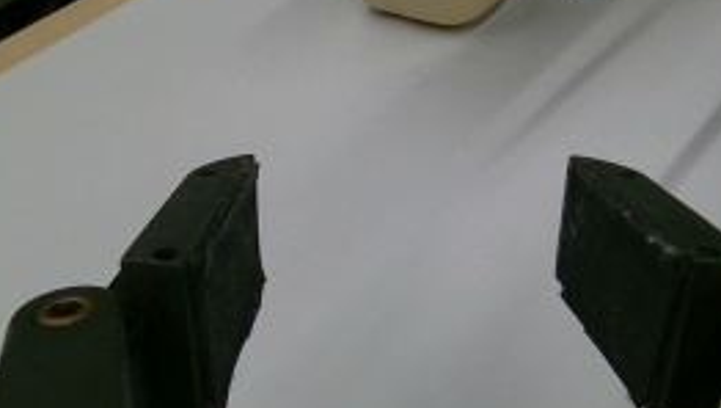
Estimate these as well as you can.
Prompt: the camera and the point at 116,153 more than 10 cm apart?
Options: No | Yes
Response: Yes

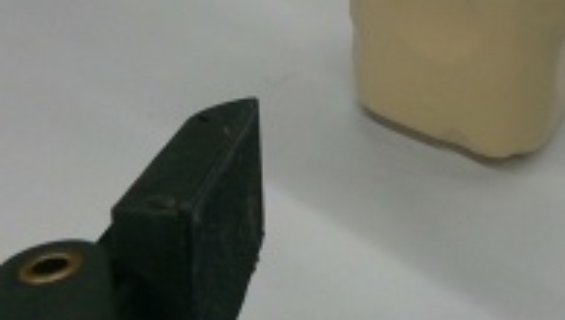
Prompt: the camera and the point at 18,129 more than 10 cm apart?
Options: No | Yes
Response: Yes

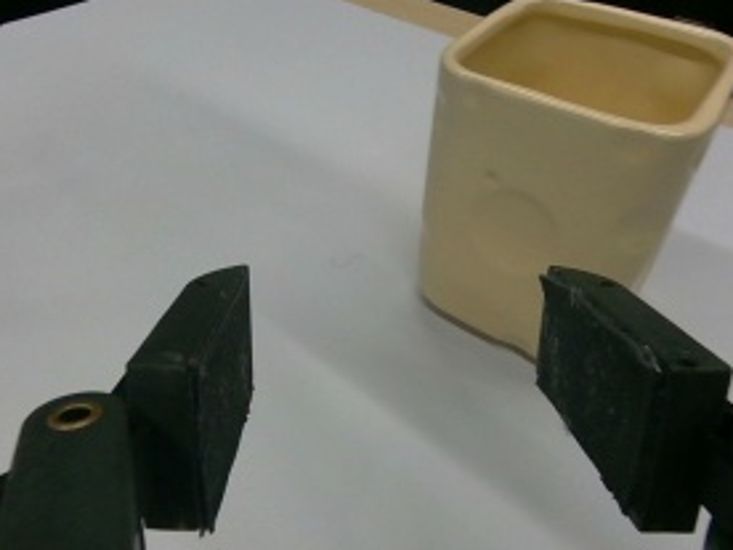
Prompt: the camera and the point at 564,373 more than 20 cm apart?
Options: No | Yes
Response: No

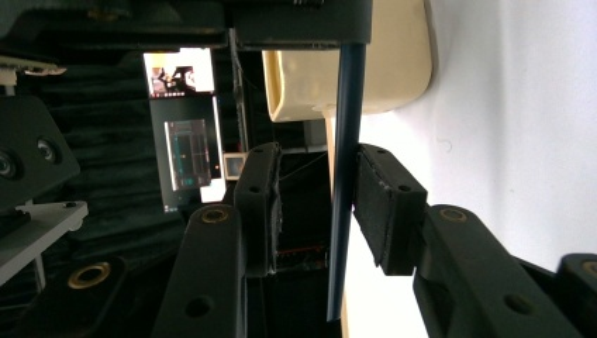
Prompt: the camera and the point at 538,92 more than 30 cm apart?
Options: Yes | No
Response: No

